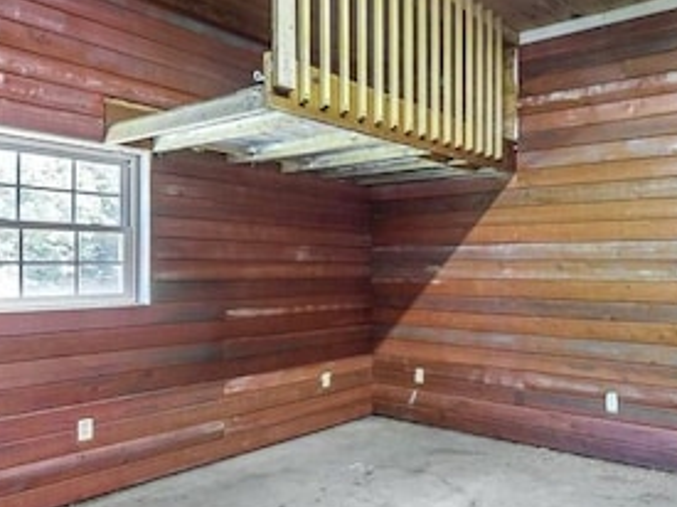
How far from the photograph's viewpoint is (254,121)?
318 centimetres

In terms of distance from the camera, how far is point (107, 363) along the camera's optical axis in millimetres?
3938

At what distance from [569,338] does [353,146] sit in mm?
1926

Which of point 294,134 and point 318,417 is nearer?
point 294,134

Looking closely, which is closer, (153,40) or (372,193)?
(153,40)

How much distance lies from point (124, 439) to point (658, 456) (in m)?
3.19

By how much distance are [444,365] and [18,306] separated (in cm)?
275

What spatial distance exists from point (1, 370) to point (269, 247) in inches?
70.5

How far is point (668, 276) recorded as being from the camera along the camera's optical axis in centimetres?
358

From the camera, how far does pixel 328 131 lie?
11.0 feet

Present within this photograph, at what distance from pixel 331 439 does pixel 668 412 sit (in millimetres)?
2396

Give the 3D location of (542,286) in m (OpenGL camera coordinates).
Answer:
(1.44, -0.23, -4.22)

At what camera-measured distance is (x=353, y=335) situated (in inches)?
209

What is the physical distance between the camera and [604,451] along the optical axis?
384 cm

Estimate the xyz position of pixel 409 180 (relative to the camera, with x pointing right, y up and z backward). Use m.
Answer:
(0.60, 0.58, -5.01)

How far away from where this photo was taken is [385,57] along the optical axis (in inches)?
136

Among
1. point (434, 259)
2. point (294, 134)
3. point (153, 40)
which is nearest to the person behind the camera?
point (294, 134)

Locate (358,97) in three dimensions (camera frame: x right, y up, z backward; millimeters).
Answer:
(127, 776, -3189)

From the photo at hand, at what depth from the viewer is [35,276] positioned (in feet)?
12.5

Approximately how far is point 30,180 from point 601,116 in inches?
133

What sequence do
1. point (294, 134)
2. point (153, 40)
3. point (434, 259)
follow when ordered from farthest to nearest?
1. point (434, 259)
2. point (153, 40)
3. point (294, 134)

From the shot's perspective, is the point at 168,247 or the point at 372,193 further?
the point at 372,193

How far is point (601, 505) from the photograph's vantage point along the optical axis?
3.09 meters
